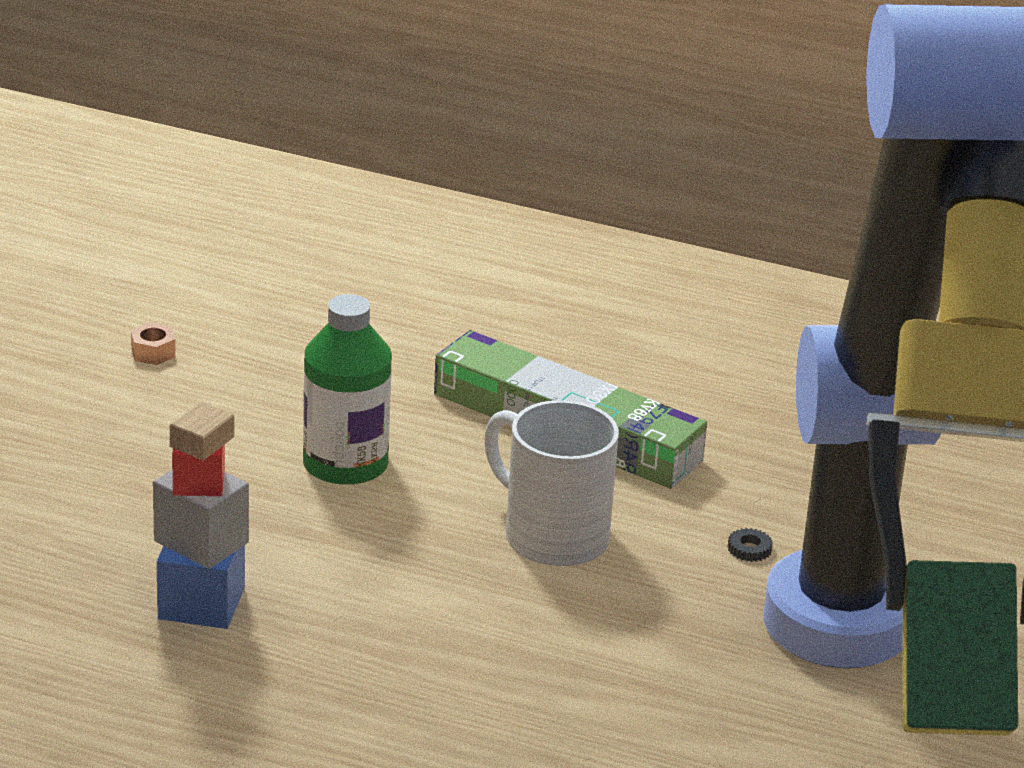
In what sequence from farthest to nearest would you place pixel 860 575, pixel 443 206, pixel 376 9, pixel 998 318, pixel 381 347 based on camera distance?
pixel 376 9
pixel 443 206
pixel 381 347
pixel 860 575
pixel 998 318

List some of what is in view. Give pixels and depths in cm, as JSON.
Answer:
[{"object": "bottle", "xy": [347, 396], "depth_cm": 203.8}, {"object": "nut", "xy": [153, 343], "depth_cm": 219.9}]

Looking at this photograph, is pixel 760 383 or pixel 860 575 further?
pixel 760 383

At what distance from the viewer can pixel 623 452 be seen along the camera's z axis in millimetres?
2105

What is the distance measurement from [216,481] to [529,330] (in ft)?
1.518

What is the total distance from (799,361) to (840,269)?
0.729 metres

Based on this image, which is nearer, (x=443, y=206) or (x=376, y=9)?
(x=443, y=206)

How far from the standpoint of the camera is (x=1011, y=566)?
159.8cm

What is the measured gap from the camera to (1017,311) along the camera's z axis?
64.15 inches

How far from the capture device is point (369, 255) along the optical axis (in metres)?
2.366

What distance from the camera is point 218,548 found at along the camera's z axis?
1899 millimetres

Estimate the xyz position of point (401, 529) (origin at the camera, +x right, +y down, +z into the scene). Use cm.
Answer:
(-7.9, 10.4, 203.5)

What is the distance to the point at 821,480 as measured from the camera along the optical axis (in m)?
1.882

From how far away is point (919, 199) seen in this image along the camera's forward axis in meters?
1.678

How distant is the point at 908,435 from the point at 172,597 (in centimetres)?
50.5

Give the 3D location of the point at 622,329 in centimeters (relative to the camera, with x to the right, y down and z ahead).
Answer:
(8.9, -4.4, 228.5)

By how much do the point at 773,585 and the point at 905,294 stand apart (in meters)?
0.283

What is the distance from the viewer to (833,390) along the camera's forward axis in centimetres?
181.7
